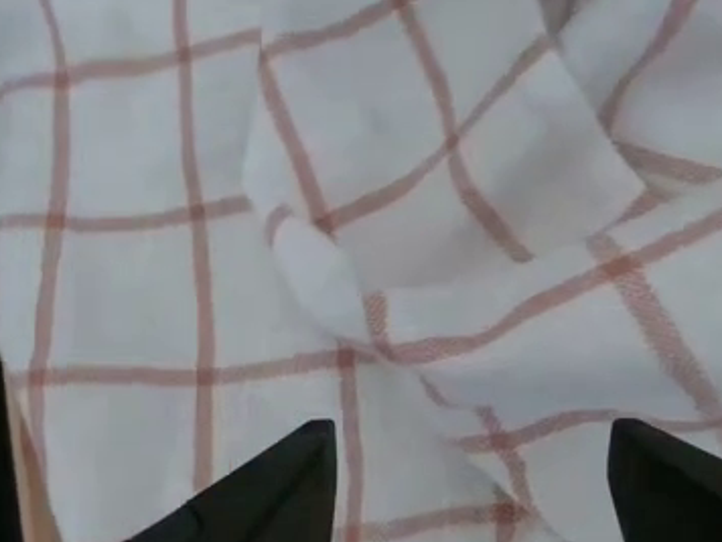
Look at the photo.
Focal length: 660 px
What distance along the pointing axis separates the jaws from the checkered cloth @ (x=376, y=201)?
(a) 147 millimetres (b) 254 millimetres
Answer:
(a) 147 millimetres
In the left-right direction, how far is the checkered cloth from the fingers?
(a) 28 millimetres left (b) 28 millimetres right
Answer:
(a) 28 millimetres left
